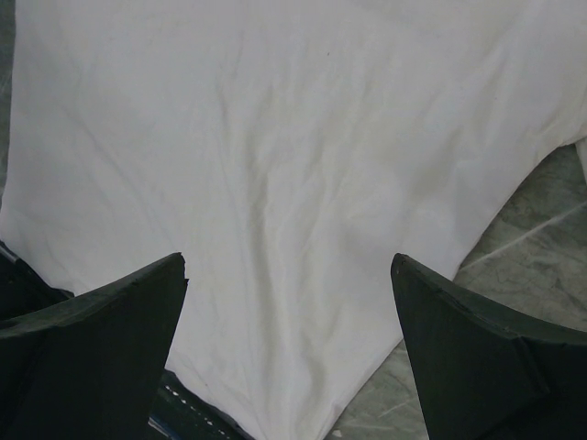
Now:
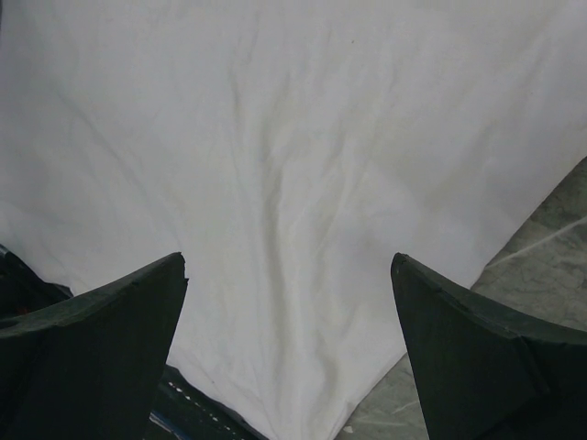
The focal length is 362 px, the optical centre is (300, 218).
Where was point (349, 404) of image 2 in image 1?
[337, 407]
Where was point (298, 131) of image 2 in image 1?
[281, 139]
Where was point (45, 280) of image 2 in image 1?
[51, 286]
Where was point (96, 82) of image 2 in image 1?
[98, 97]
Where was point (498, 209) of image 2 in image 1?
[468, 210]
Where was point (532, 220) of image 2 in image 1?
[503, 221]
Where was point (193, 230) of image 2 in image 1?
[187, 235]
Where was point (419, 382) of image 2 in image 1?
on the gripper
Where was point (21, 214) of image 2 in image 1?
[30, 222]
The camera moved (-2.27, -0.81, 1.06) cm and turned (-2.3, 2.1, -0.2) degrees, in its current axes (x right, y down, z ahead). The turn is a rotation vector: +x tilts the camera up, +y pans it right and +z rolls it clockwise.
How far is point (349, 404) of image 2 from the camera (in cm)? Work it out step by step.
In image 1: (337, 407)
Lens distortion: small
Corrected for the turn = (337, 407) rotated by (2.3, -2.1, 0.2) degrees = (322, 388)
Shift in x = 322 - 349 = -27 px
Pixels from centre = 322 - 300 = 22 px
Depth = (focal length · move right - pixels from centre · move ahead) / shift = (362 · (-2.27) - 22 · 1.06) / (-27) = (-821.74 - 23.32) / (-27) = -845.06 / (-27) = 31.3 cm
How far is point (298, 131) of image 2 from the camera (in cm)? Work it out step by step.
In image 1: (281, 139)
Lens distortion: small
Corrected for the turn = (281, 139) rotated by (2.3, -2.1, 0.2) degrees = (268, 123)
Shift in x = 268 - 298 = -30 px
Pixels from centre = 268 - 300 = -32 px
Depth = (focal length · move right - pixels from centre · move ahead) / shift = (362 · (-2.27) - (-32) · 1.06) / (-30) = (-821.74 - (-33.92)) / (-30) = -787.82 / (-30) = 26.3 cm
